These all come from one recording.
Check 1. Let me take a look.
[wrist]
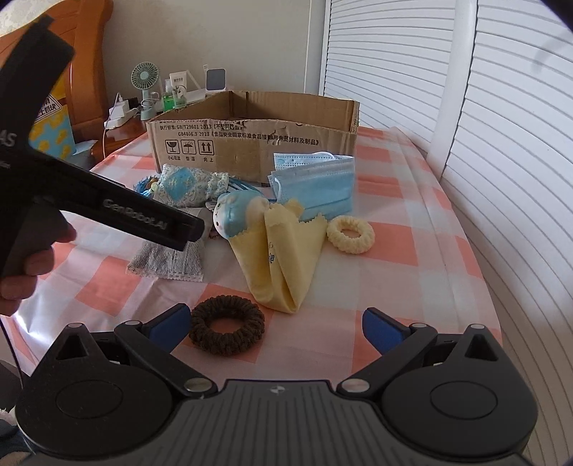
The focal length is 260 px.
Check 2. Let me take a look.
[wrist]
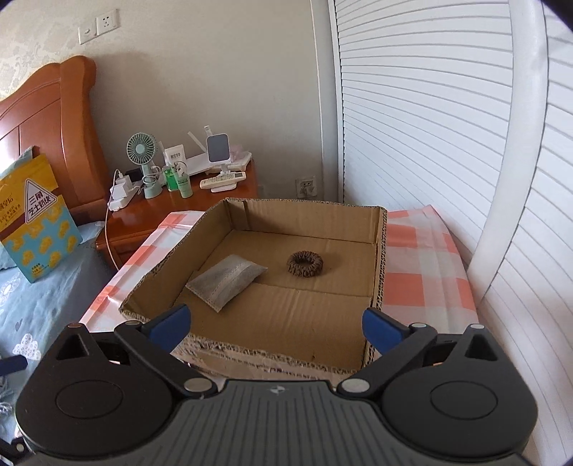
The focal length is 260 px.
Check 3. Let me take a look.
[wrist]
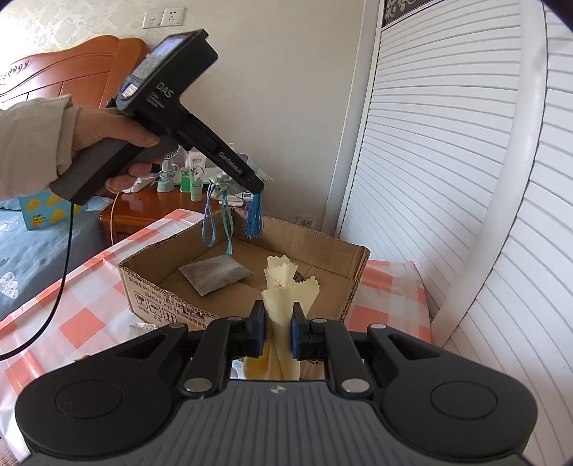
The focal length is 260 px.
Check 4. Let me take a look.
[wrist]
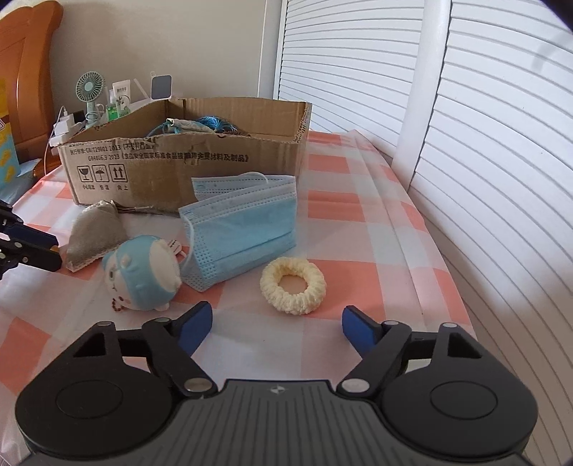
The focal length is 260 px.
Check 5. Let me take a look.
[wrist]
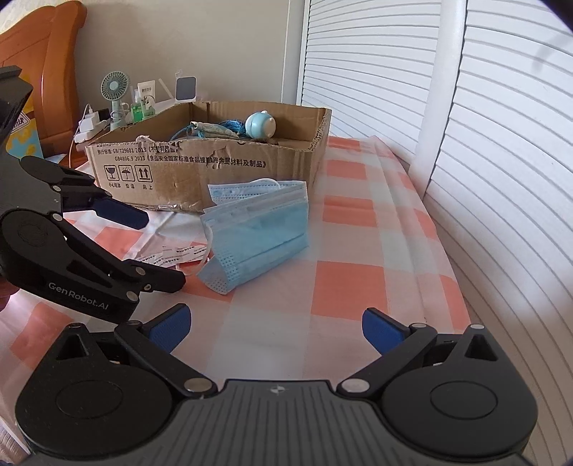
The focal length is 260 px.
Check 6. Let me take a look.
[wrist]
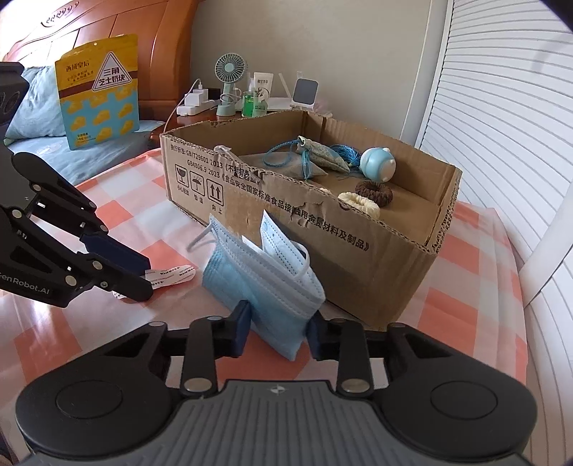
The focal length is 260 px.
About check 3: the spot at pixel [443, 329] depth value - 33.5 cm.
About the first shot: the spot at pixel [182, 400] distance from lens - 5.0 cm.
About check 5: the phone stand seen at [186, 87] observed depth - 67.4 cm.
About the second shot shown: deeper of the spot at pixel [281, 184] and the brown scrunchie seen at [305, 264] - The spot at pixel [281, 184].
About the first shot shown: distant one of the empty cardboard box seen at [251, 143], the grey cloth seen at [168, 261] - The empty cardboard box.
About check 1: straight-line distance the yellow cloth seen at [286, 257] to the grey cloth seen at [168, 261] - 9.6 cm.
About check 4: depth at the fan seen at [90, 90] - 57.0 cm.
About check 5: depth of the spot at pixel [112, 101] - 65.3 cm.
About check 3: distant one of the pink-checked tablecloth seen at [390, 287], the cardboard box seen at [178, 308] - The pink-checked tablecloth.
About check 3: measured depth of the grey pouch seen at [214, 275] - 35.9 cm.
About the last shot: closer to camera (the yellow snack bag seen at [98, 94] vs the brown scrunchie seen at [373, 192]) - The brown scrunchie.
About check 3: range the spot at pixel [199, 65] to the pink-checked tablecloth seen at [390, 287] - 42.1 cm.
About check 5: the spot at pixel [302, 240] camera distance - 21.5 cm.
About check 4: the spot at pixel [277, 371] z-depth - 13.3 cm.
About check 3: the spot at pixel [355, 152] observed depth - 93.9 cm.
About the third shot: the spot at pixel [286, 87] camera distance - 86.4 cm.
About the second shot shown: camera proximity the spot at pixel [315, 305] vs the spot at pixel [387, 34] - The spot at pixel [315, 305].
